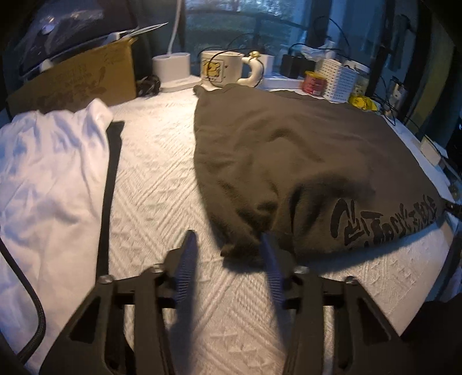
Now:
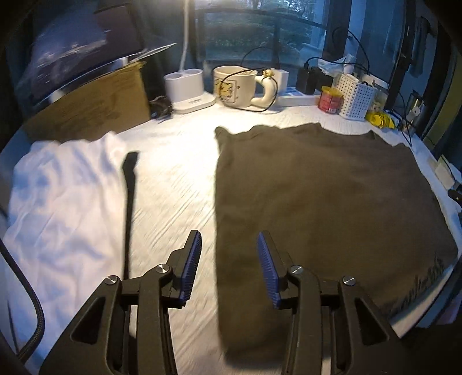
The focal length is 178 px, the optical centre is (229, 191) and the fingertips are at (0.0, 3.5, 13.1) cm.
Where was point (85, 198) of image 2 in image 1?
[64, 164]
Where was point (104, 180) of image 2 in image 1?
[86, 144]
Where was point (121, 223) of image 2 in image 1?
[103, 184]
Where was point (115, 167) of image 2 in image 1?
[99, 129]
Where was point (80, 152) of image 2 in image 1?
[63, 120]
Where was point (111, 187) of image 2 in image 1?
[94, 149]
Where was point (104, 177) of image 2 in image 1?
[87, 141]
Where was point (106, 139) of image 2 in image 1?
[91, 105]
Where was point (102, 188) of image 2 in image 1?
[83, 152]
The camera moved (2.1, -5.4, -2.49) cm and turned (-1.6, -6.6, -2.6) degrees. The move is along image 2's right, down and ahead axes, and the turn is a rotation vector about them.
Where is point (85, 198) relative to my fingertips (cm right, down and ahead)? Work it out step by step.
Same point in image 1: (64, 164)
Lens distortion: too large to triangulate
Depth ≈ 18.0 cm
Right of the camera ≈ -19.2 cm
Down from the camera ≈ 1.0 cm
Offset = (right, down, depth) - fingertips = (-19.2, 1.0, 18.0) - (0.0, 3.5, 13.1) = (-19.2, -2.5, 4.9) cm
Between the fingers? no
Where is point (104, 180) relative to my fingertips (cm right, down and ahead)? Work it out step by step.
Same point in image 1: (86, 144)
Lens distortion: too large to triangulate
Depth ≈ 19.5 cm
Right of the camera ≈ -16.8 cm
Down from the camera ≈ -1.4 cm
Offset = (right, down, depth) - fingertips = (-16.8, -1.4, 19.5) - (0.0, 3.5, 13.1) = (-16.8, -4.9, 6.4) cm
Between the fingers? no
